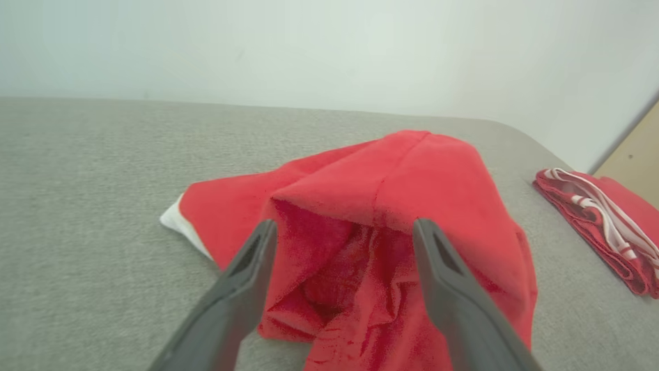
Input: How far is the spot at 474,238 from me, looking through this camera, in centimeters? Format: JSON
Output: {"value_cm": 12.1}
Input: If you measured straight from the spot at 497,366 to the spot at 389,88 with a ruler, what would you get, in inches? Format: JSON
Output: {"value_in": 24.5}
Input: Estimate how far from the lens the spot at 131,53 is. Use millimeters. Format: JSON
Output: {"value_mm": 448}
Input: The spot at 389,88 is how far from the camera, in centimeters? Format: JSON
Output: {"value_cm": 64.0}
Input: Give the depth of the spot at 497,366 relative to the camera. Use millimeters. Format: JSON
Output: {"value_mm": 60}
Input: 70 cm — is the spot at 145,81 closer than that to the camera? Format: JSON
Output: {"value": true}
